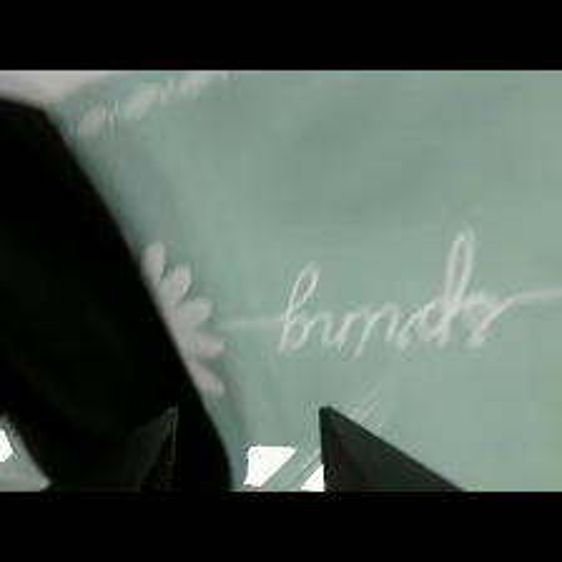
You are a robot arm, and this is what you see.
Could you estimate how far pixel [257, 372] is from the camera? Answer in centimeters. around 28.4cm
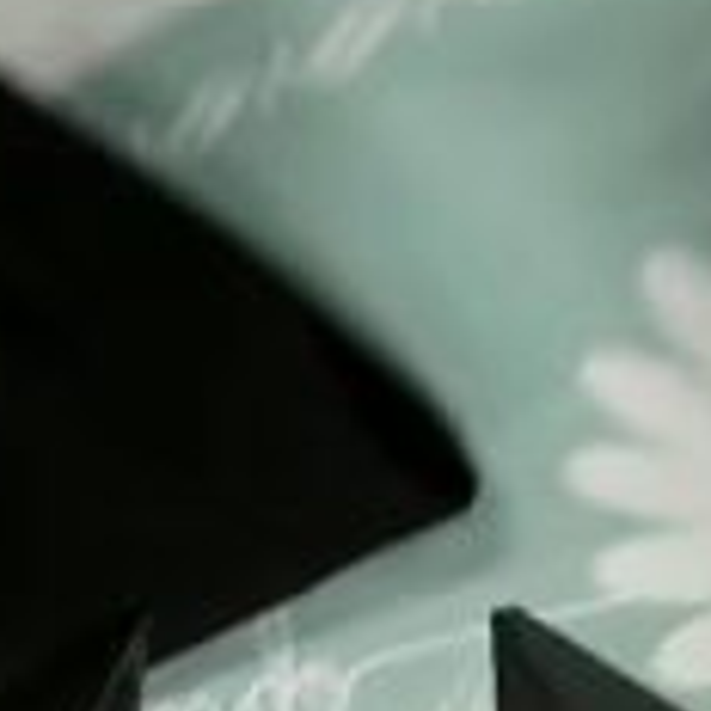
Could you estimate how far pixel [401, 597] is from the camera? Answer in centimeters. around 30.2cm
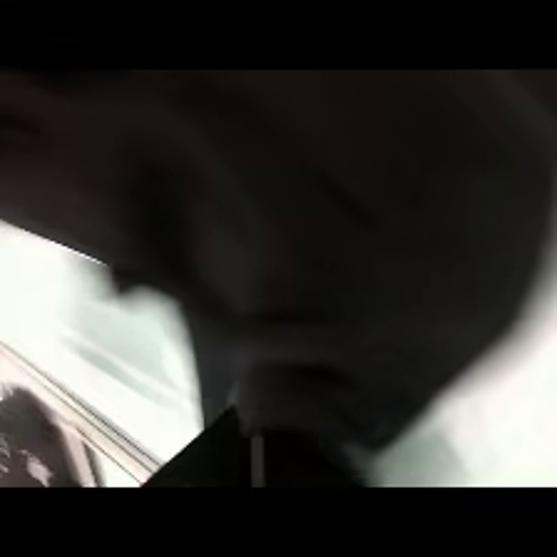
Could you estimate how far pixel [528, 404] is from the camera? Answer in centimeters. around 17.2cm
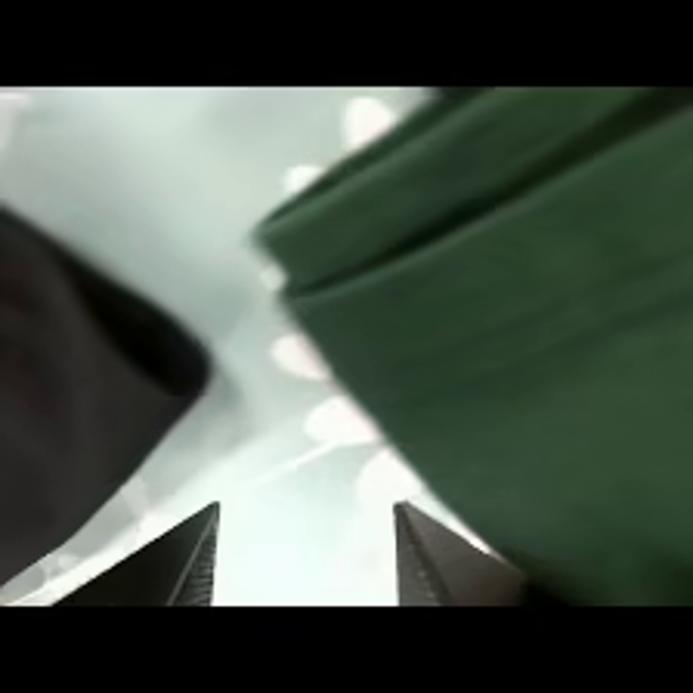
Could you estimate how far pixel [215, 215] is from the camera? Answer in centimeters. around 17.6cm
